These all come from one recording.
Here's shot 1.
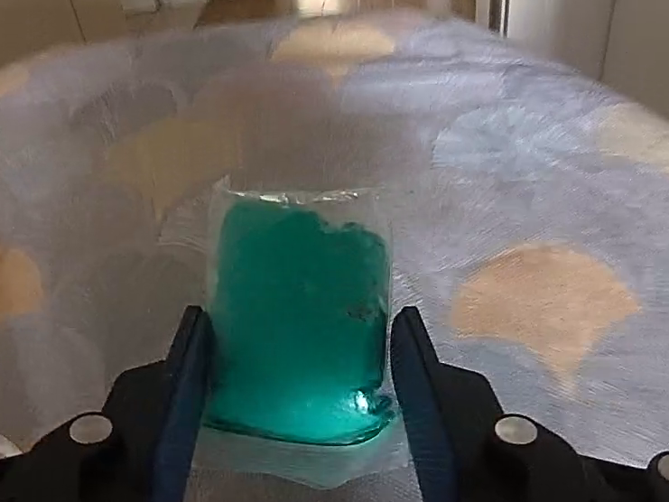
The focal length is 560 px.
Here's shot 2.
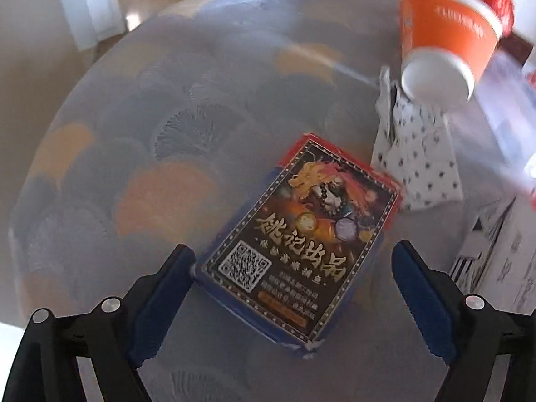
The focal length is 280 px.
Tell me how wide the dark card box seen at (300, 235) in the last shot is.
For the dark card box seen at (300, 235) in the last shot, the width is 2.1 inches.
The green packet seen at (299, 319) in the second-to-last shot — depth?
Along the camera's viewing axis, the green packet seen at (299, 319) in the second-to-last shot is 4.6 inches out.
